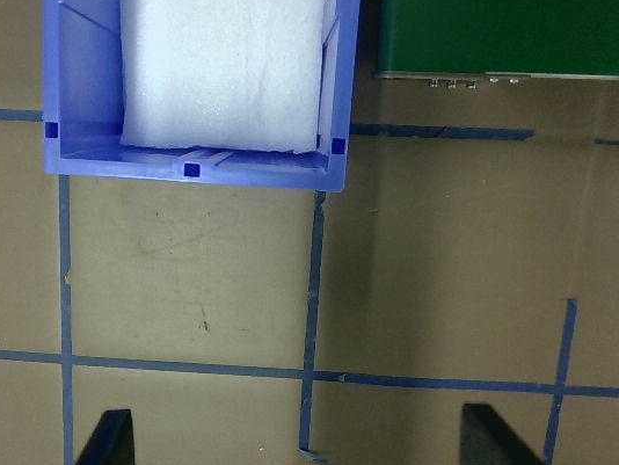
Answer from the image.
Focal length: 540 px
Prompt: In this image, how far are the gripper's fingertips from the blue plastic bin at column 84, row 107?
Response: approx. 0.303 m

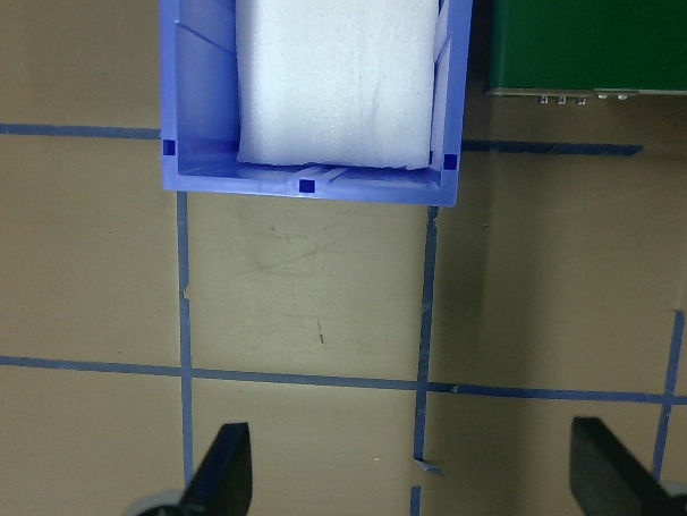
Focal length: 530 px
Prompt: In this image, how far are the gripper's fingertips from the blue plastic bin at column 200, row 99?
Response: approx. 0.308 m

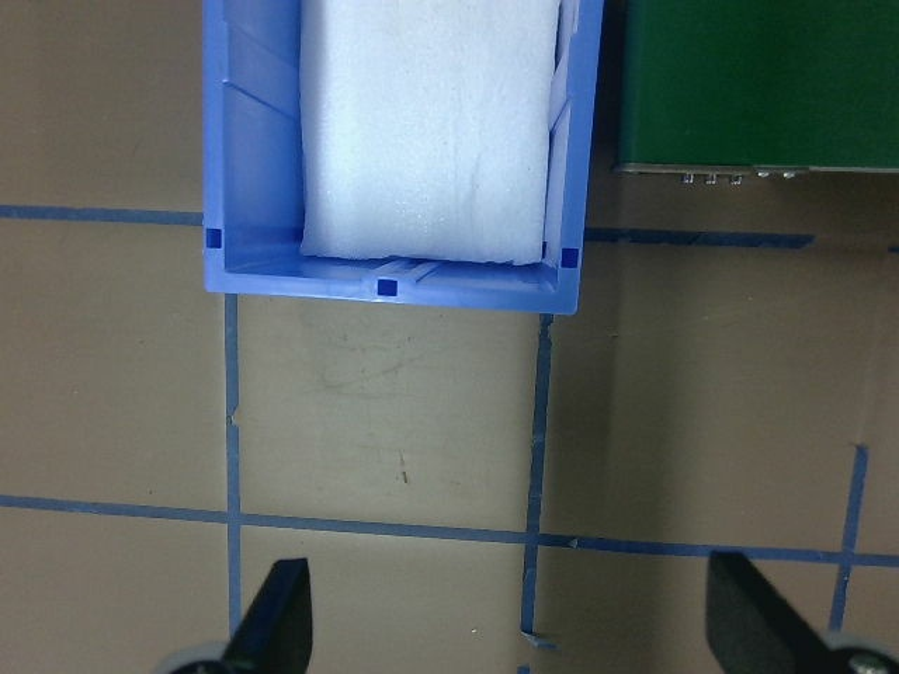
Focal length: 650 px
Prompt: In this image, how far are the gripper's fingertips from the blue plastic bin at column 250, row 35?
Response: approx. 0.324 m

